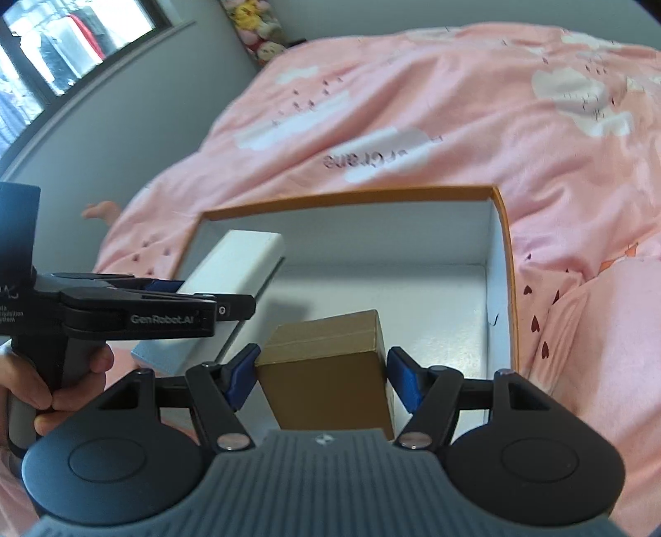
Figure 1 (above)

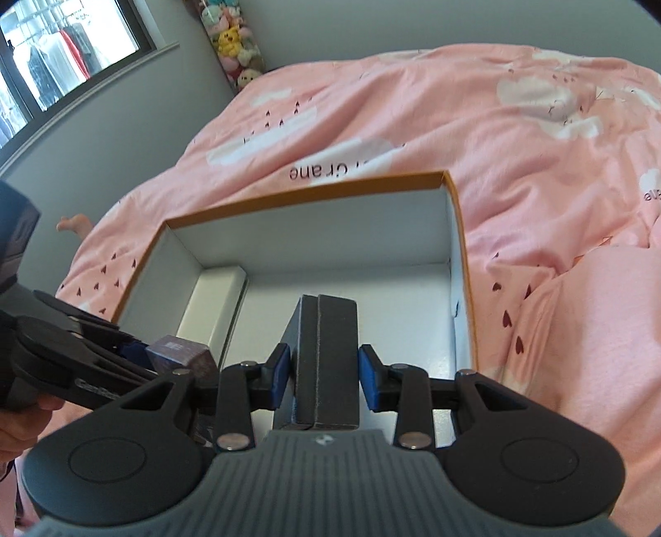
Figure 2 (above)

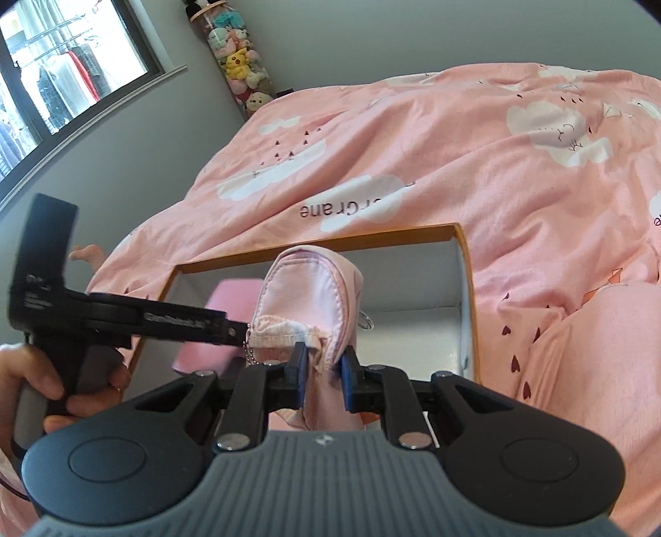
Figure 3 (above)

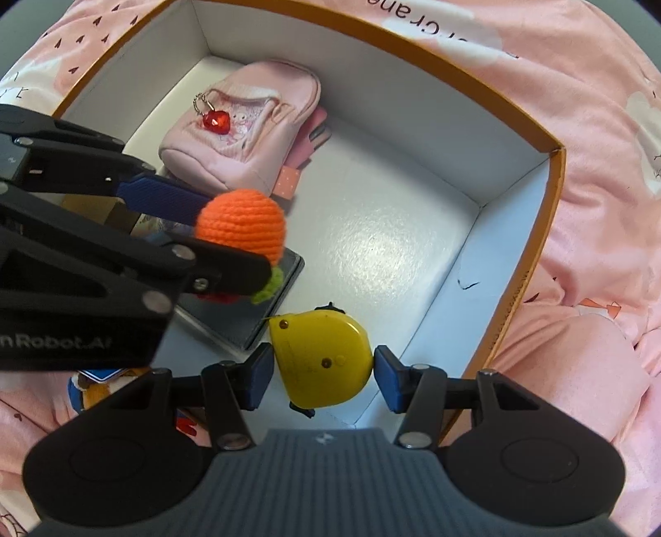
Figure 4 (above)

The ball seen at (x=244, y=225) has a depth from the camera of 11.8 cm.
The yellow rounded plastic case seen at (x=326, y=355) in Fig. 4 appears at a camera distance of 13.6 cm.
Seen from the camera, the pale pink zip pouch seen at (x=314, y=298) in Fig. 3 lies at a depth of 14.5 cm.
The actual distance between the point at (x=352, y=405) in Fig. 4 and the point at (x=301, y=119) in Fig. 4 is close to 20.4 cm.
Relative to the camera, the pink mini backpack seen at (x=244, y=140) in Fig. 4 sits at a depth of 17.4 cm.
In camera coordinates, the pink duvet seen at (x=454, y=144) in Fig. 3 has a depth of 37.5 cm.
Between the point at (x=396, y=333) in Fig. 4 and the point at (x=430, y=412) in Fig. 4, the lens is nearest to the point at (x=430, y=412) in Fig. 4.
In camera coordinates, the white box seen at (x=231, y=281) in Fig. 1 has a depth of 23.1 cm.
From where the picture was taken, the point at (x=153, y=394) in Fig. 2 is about 7.4 cm away.
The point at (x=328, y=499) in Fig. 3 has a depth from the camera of 4.1 cm.
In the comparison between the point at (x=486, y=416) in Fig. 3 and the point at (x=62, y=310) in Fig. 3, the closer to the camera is the point at (x=486, y=416) in Fig. 3.
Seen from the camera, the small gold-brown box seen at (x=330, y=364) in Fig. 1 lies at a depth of 11.9 cm.
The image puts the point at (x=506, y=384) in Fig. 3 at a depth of 21.9 cm.
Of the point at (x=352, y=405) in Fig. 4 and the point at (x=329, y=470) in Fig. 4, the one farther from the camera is the point at (x=352, y=405) in Fig. 4.
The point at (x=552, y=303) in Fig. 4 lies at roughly 20.9 cm from the camera.
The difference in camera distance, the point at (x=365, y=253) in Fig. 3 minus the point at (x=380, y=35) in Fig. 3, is -109.1 cm.
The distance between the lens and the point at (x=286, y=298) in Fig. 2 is 33.7 cm.
